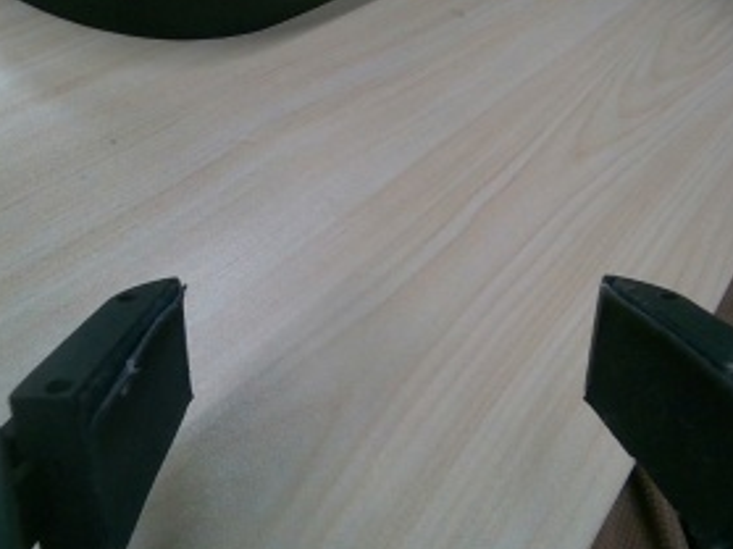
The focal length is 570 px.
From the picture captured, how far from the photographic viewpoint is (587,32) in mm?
272

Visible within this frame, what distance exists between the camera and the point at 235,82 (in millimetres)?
186

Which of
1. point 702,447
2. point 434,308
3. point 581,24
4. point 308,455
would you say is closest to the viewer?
point 702,447

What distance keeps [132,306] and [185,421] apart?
0.181 ft

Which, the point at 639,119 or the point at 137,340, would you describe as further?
the point at 639,119

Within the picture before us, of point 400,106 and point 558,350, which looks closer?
point 558,350

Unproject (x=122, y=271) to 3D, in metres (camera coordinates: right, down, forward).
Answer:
(-0.063, -0.001, 0.142)

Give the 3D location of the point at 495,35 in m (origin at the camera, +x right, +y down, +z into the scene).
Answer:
(0.055, -0.102, 0.247)

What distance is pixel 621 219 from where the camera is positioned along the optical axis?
0.213 meters

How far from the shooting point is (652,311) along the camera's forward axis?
85mm

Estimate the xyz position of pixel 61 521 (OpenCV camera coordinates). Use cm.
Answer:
(-3.6, 2.9, 6.4)

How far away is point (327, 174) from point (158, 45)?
0.233 ft

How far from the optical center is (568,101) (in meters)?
0.240

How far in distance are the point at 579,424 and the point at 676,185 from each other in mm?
123

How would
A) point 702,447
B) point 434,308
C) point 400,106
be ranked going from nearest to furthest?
point 702,447 → point 434,308 → point 400,106

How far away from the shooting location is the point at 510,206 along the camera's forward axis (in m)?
0.198

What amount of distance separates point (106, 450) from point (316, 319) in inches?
3.53

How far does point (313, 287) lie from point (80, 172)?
0.235 ft

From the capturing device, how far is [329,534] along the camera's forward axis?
0.127 m

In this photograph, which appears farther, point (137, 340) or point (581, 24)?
point (581, 24)

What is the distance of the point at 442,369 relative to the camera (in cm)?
15.8

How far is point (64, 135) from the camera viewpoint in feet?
0.511

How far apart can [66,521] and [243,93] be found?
15.0 centimetres
